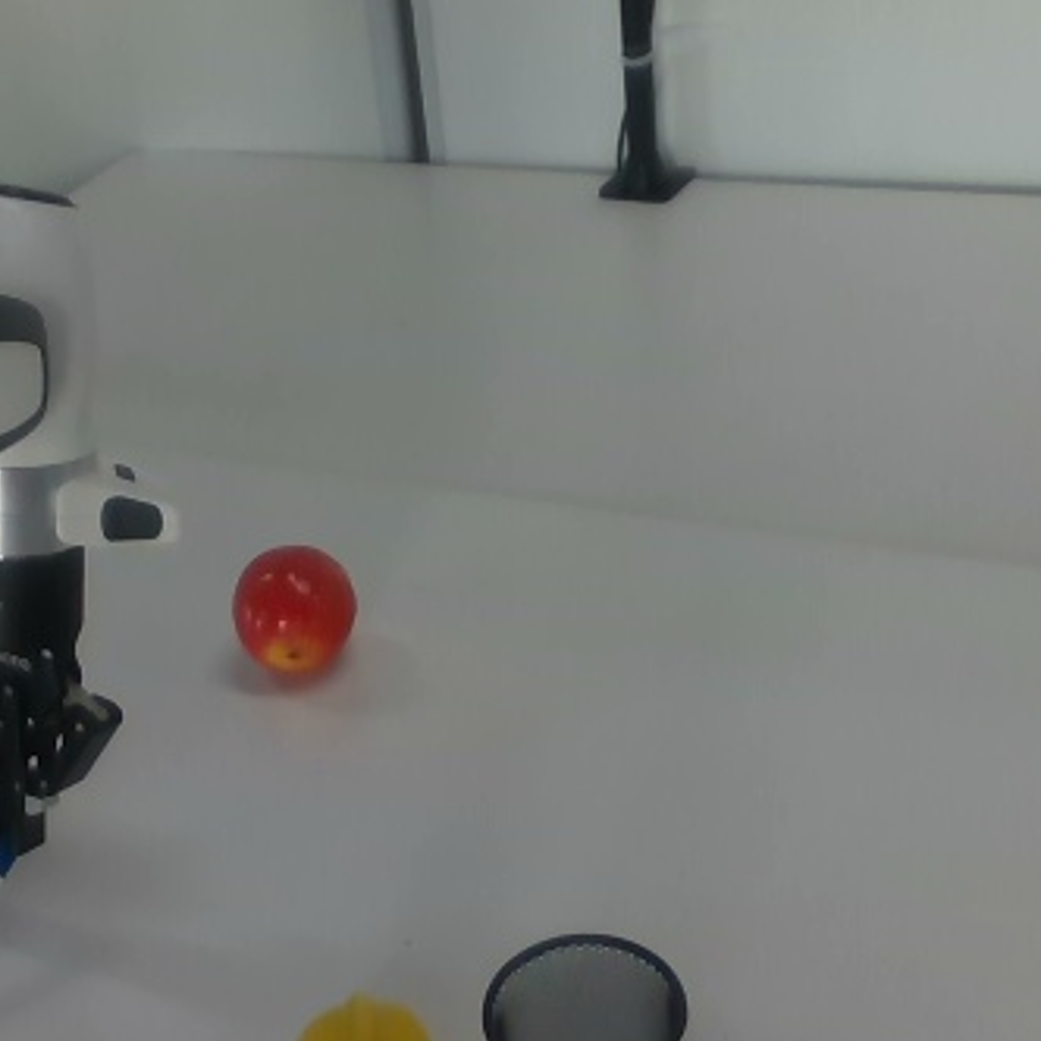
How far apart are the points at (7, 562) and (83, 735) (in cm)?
9.8
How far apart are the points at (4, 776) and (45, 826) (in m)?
0.04
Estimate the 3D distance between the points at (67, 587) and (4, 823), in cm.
15.7
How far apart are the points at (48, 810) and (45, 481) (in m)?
0.20
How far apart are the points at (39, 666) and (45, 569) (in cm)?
5.6
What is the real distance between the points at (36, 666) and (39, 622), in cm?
2.9
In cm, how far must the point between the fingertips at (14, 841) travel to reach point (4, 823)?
1.2
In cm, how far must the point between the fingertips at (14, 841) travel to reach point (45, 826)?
2.5
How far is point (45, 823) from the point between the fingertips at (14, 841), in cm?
2.8
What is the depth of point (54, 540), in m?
0.96
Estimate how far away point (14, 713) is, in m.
1.01
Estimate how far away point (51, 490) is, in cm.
95.3
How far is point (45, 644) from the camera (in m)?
0.99
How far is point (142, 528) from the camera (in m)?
0.98
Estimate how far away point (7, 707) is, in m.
1.00
